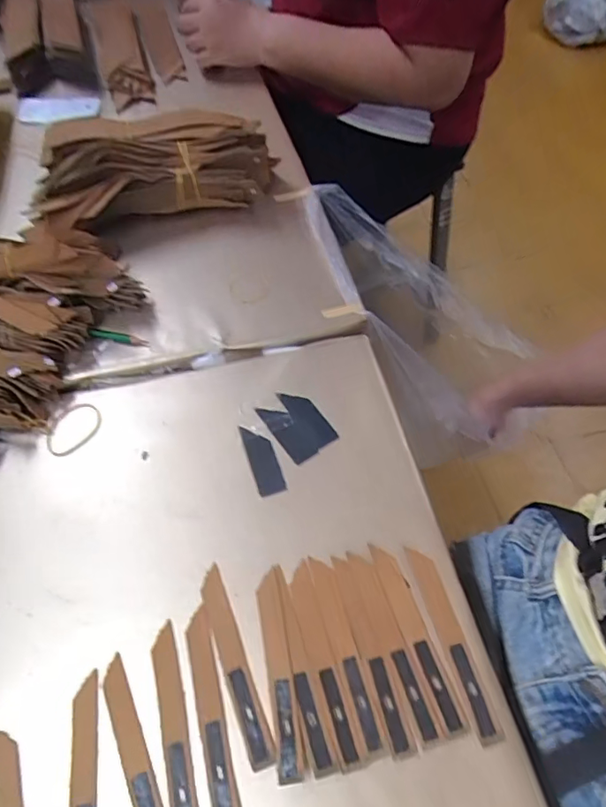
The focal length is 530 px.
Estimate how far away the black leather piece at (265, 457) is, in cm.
43.7
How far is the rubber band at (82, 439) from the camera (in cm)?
44.8
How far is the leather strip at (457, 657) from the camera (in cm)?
35.9
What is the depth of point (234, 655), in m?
0.35
